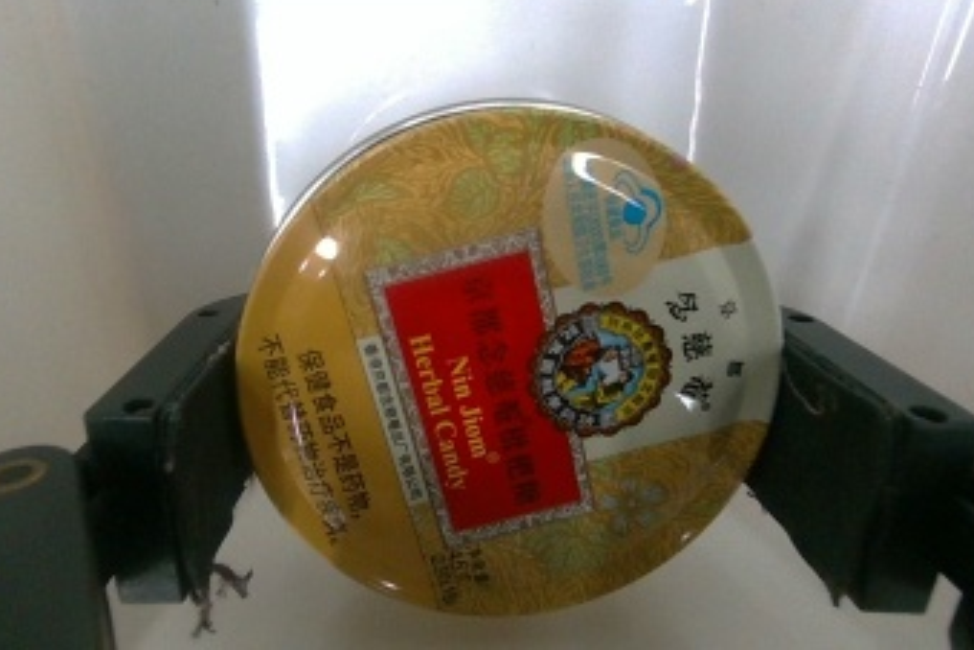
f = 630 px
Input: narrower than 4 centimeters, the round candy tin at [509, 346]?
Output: no
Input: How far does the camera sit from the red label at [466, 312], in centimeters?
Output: 7.5 centimeters
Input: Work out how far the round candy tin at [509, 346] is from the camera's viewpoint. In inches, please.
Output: 3.0 inches
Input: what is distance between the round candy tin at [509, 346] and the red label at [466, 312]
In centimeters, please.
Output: 0.7 centimeters
